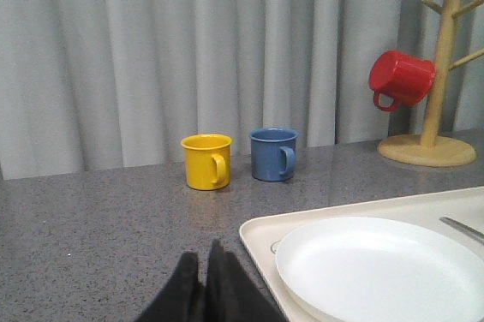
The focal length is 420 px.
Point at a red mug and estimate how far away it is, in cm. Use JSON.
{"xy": [401, 76], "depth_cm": 65.8}
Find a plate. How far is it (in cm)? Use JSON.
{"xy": [390, 282], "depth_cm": 39.6}
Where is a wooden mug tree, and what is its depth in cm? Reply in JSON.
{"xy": [426, 149], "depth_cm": 72.9}
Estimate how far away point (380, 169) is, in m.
0.685
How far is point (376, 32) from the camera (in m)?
0.749
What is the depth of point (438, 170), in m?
0.664
